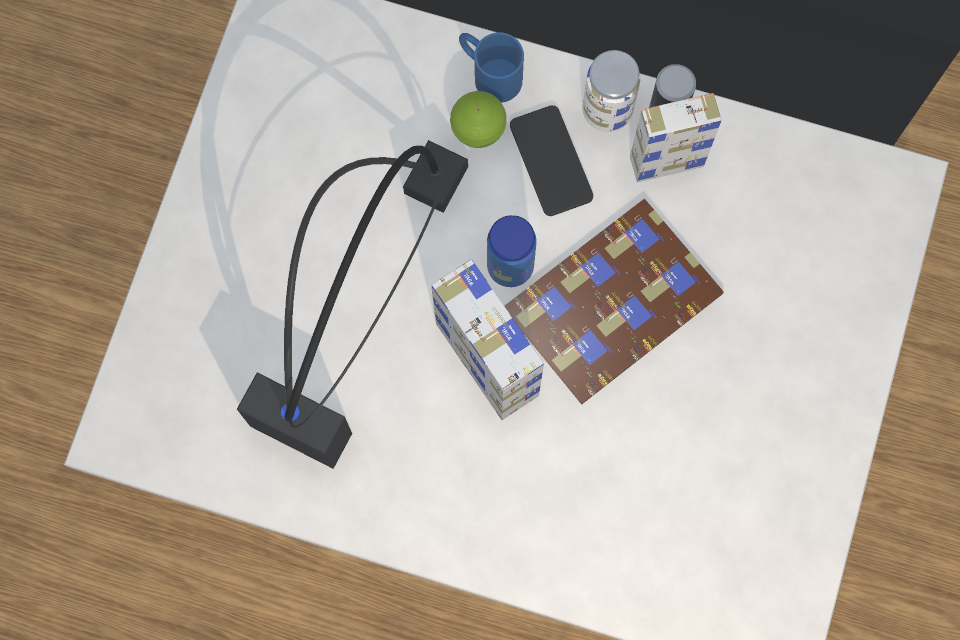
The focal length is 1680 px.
Say whether the point at (x=572, y=39) sits closer to the lens than the jar at (x=611, y=91) does.
Answer: No.
how far behind the phone at (x=551, y=160), depth-wise, is the point at (x=503, y=25)? Use m. Number only.
Answer: 0.71
Work out how far the mug at (x=496, y=64) is from the camera's viewpoint. Use m. Number only.
Answer: 2.37
